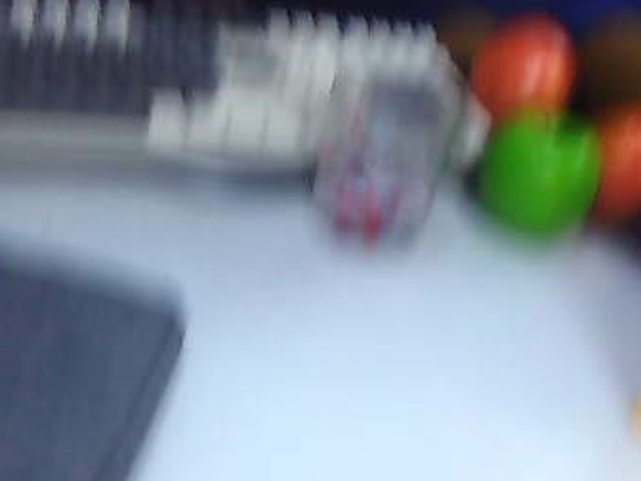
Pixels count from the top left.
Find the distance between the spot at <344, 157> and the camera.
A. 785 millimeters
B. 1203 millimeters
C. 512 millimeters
C. 512 millimeters
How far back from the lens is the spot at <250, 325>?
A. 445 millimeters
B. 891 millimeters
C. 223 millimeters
A. 445 millimeters
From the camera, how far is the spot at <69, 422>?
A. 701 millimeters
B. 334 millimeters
B. 334 millimeters
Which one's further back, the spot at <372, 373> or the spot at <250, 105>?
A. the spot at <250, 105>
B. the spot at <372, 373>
A. the spot at <250, 105>
